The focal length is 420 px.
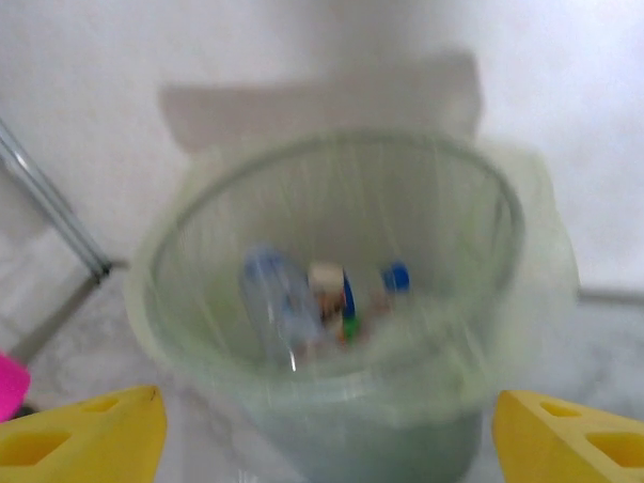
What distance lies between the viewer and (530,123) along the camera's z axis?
412 millimetres

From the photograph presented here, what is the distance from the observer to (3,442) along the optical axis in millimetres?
68

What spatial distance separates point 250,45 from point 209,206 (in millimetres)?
194

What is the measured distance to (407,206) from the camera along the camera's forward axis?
41.4 centimetres

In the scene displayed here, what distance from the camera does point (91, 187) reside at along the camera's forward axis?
0.704m

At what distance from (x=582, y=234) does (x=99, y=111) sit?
63.5 cm

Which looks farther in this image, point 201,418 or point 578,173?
point 201,418

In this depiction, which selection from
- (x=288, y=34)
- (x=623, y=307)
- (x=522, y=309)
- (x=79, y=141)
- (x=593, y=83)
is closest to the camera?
(x=522, y=309)

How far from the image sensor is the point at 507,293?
8.19 inches

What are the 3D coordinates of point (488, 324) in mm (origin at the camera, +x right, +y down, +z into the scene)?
(80, 40, 199)

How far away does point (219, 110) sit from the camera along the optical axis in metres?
0.511

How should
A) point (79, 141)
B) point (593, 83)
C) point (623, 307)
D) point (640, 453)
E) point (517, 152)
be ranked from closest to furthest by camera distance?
point (640, 453)
point (517, 152)
point (593, 83)
point (623, 307)
point (79, 141)

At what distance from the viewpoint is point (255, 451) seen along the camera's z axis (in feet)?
1.563

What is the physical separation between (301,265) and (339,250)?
0.046m

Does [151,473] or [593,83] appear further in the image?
[593,83]

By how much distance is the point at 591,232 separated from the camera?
1.561 ft

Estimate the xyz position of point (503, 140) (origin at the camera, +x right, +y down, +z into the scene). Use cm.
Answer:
(18.8, -10.4, 43.2)

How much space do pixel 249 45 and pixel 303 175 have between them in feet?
0.510

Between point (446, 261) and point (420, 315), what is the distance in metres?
0.218

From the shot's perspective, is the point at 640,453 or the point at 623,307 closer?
the point at 640,453

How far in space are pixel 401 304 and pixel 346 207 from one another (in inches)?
4.67

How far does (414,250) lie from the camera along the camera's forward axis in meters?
0.440

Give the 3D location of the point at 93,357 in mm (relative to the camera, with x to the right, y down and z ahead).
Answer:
(-357, 181, 652)
